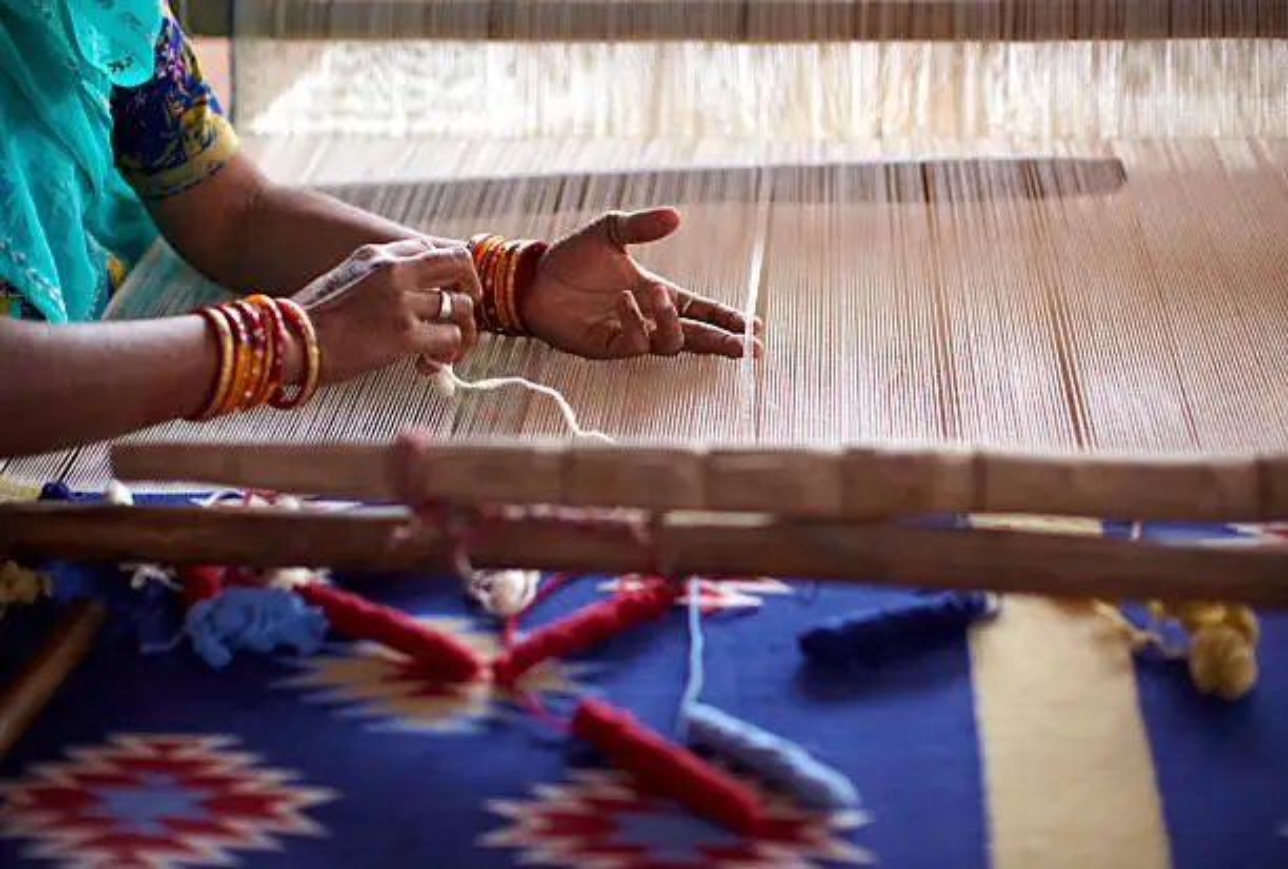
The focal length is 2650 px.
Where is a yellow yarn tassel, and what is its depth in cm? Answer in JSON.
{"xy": [1204, 644], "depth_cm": 145.3}
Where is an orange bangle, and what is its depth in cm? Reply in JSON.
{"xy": [310, 356], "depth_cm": 162.6}
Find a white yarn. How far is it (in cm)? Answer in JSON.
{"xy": [491, 384], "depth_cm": 176.1}
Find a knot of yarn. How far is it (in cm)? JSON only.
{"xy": [253, 623], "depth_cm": 153.2}
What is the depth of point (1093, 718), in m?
1.433
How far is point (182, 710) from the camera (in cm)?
148.7
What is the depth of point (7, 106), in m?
1.715
